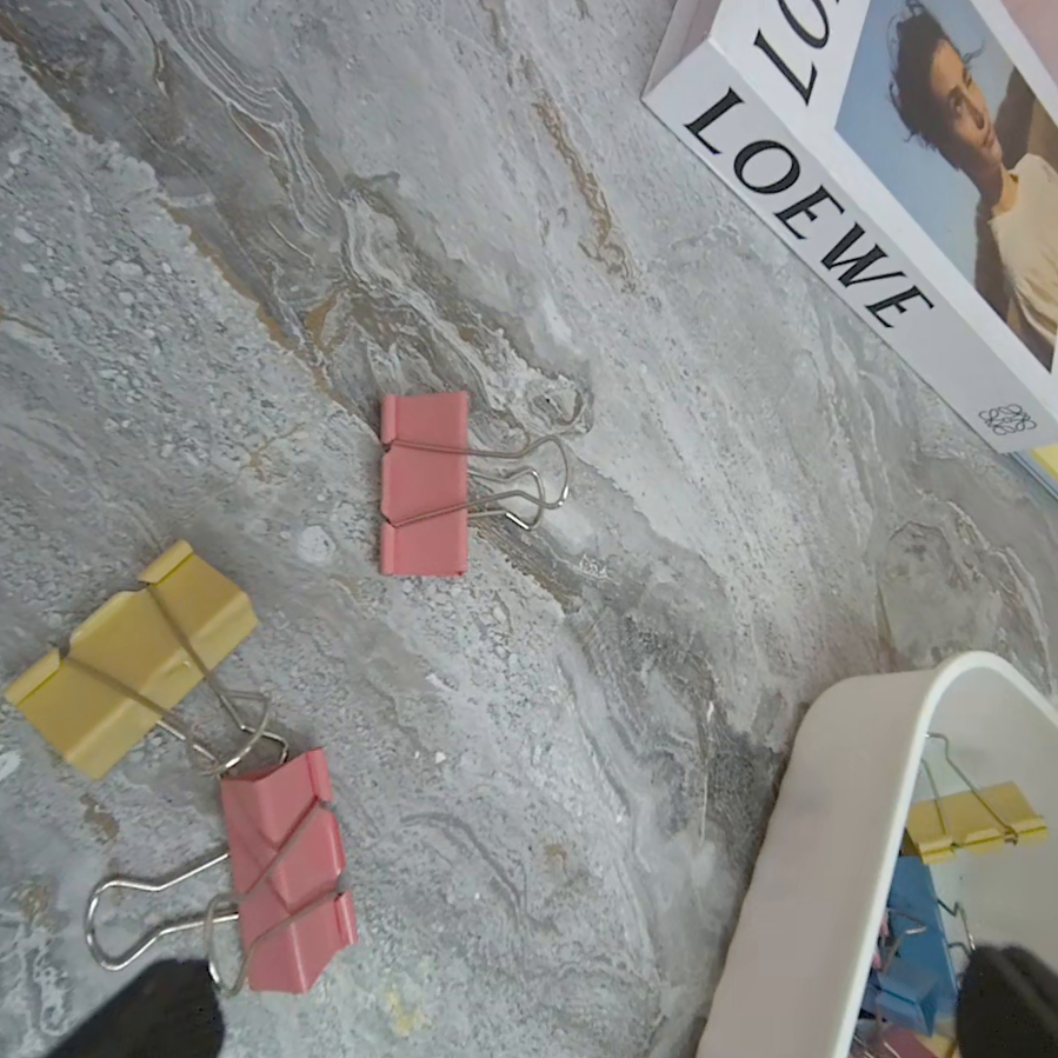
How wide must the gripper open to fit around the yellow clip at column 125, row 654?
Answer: 1.1 inches
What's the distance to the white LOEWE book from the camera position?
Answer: 12.8 inches
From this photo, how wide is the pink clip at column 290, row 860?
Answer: 1.1 inches
